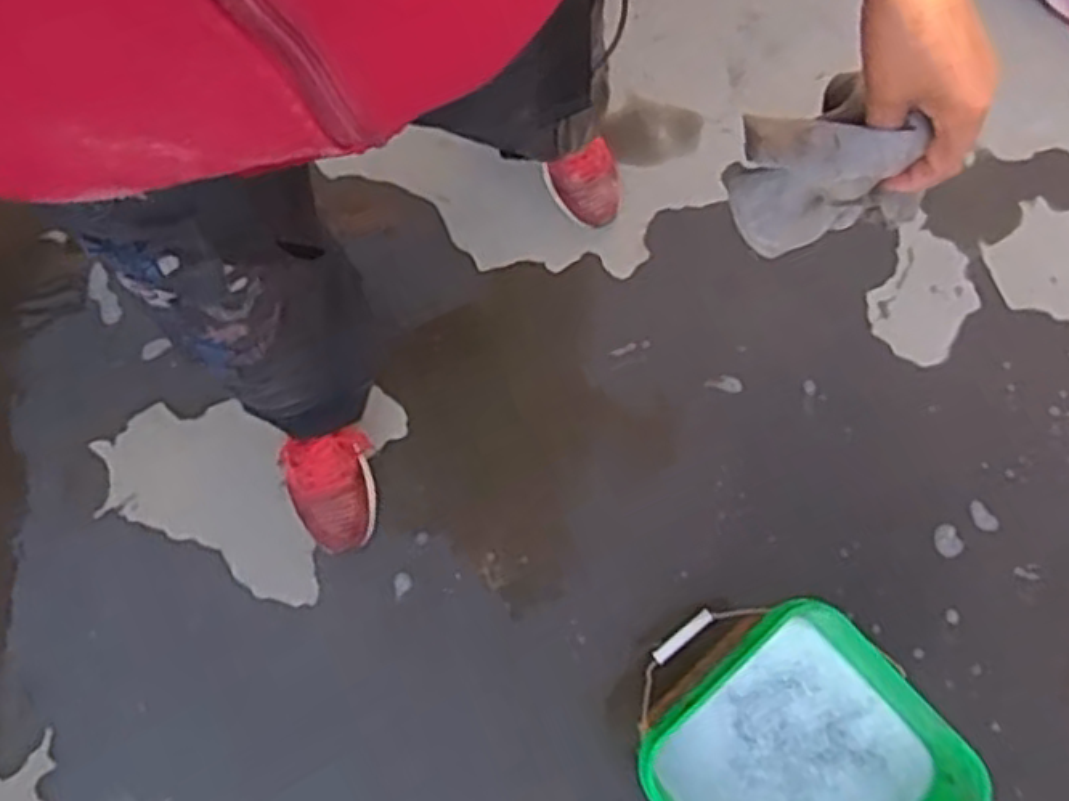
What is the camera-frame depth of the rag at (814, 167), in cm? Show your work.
Edges: (729, 208), (926, 121)
Actual size across the line of sight ≈ 13.3 cm
Size in pixels = √((926 - 729)² + (208 - 121)²) = 215 px
Focal length ≈ 980 px
Distance from the camera = focal length · actual size / size in pixels = 980 · 13.3 / 215 = 60.6 cm
